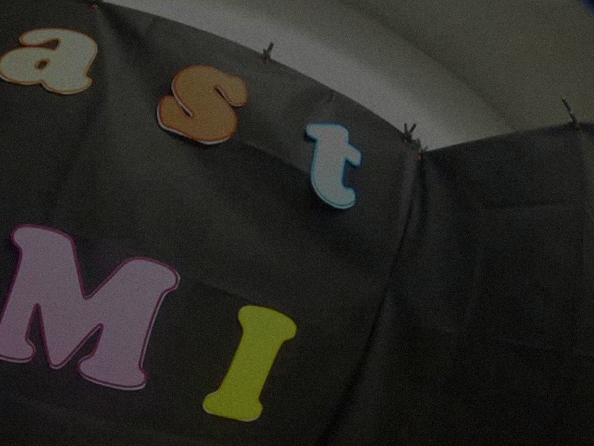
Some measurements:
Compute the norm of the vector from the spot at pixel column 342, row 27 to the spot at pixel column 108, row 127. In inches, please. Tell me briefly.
Looks like 50.3 inches.

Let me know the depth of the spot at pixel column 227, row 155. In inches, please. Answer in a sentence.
It's about 39.5 inches away.

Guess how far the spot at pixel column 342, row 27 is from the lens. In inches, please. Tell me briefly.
Roughly 63.3 inches.

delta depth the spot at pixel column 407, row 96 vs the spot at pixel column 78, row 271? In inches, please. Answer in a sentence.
My estimate is 36.2 inches.

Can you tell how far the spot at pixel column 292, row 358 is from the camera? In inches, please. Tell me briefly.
36.8 inches, roughly.

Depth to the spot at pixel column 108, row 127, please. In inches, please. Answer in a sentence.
It's roughly 33.1 inches from the lens.

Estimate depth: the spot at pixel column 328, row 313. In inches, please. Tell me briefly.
40.3 inches from the camera.

